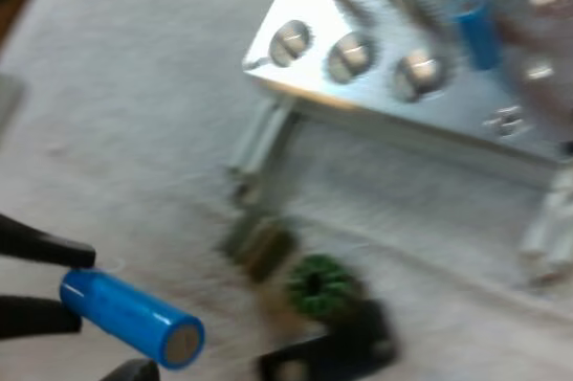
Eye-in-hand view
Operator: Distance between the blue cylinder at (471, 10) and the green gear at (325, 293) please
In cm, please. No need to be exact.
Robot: Around 18 cm.
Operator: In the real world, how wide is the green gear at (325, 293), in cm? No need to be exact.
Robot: Around 4 cm.
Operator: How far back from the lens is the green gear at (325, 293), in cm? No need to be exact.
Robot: Around 38 cm.
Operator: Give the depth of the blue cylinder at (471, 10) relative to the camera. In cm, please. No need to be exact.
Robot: Around 33 cm.
